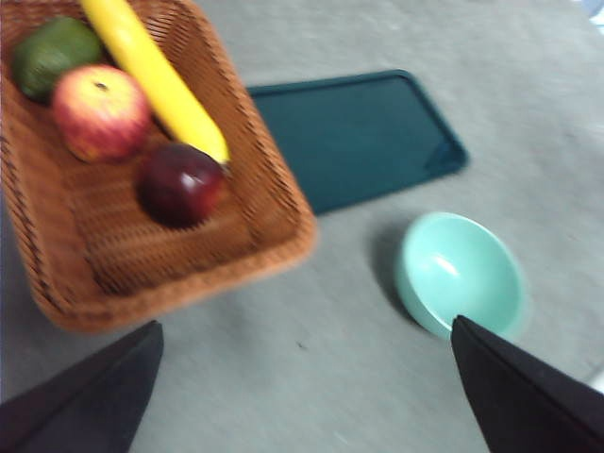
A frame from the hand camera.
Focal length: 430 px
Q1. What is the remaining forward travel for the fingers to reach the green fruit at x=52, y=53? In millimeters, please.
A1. 256

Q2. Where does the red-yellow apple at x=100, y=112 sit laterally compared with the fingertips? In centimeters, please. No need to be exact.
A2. left by 15

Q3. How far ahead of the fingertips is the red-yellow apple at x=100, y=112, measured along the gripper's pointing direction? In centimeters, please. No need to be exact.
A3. 21

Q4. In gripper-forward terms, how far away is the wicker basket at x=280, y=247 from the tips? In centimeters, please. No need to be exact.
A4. 19

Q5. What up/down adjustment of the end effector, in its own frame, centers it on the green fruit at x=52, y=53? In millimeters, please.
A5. up by 81

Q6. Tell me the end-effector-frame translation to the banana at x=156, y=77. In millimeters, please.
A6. left by 130; up by 62; forward by 279

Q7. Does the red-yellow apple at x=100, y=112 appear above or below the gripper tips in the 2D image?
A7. Above.

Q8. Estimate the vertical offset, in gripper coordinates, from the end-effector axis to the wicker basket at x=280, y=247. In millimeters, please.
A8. down by 58

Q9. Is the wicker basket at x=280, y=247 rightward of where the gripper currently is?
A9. No.

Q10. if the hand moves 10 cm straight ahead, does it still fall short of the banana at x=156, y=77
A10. Yes.

